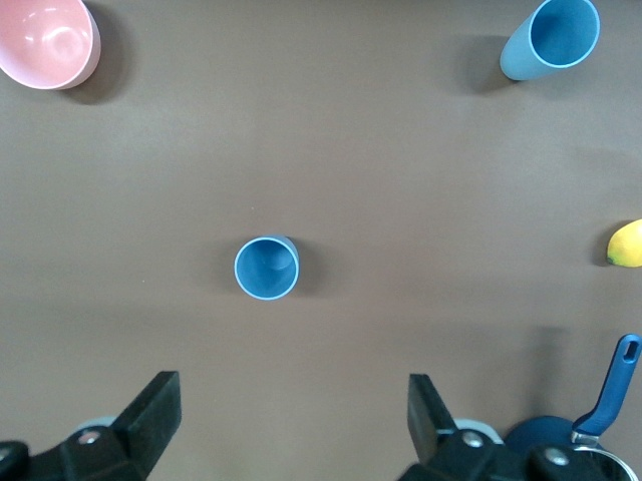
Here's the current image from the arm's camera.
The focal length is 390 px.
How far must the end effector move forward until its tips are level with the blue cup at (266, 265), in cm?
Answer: Roughly 40.8 cm.
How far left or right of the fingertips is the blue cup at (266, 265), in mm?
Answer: Left 69 mm.
